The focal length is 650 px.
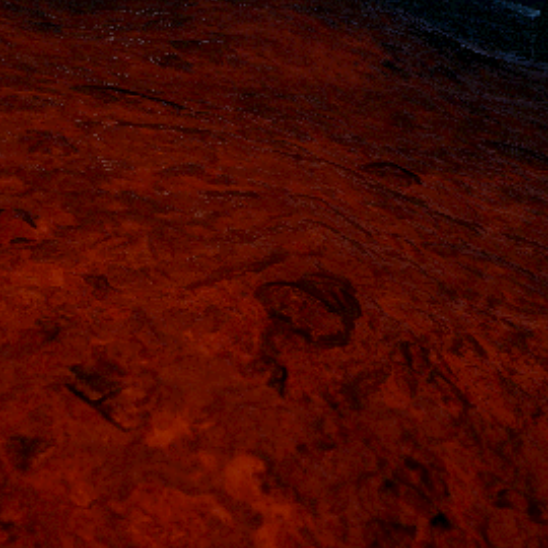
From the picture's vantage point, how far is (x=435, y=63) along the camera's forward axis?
9.64 ft

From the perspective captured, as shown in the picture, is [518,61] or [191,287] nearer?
[191,287]

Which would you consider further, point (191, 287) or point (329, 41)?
point (329, 41)

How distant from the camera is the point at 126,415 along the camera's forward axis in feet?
2.19

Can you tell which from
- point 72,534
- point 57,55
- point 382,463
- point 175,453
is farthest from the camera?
point 57,55

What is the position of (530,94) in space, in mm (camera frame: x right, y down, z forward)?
(1033, -756, 3101)

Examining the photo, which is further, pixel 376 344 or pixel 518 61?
pixel 518 61

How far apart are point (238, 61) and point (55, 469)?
1.97 metres

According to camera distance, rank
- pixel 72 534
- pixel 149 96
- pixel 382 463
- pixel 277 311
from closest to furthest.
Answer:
pixel 72 534 < pixel 382 463 < pixel 277 311 < pixel 149 96

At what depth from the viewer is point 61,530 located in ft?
1.77

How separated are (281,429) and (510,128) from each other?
2.07 meters

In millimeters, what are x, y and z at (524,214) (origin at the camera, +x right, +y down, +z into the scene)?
(573, -141, 1745)

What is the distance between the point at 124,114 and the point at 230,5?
5.14 feet

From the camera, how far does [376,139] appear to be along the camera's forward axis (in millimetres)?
2011

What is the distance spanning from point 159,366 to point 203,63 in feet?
5.65

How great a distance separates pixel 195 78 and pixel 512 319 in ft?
4.44

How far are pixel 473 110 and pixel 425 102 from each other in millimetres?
241

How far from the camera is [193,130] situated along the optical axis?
1.54 meters

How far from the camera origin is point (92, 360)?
728 millimetres

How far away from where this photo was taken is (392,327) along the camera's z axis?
993mm

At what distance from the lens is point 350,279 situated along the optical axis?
1.07 meters

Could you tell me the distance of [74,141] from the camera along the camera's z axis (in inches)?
50.9

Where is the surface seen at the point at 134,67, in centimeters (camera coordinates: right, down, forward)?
(-46, -67, 210)
